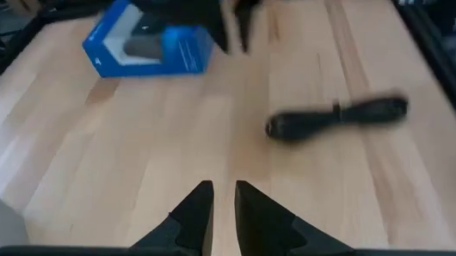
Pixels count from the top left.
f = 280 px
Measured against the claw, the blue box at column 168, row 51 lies left.
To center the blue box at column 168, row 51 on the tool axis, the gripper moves 5.3 cm left and 4.9 cm up.
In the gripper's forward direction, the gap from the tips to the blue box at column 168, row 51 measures 34.1 cm.
